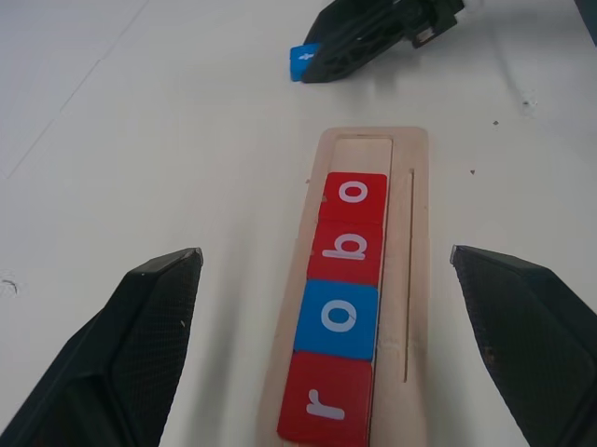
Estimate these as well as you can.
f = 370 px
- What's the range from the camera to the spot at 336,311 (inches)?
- Estimated at 5.1 inches.
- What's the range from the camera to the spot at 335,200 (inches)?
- Its depth is about 6.3 inches.
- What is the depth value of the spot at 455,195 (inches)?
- The spot at 455,195 sits about 6.6 inches away.
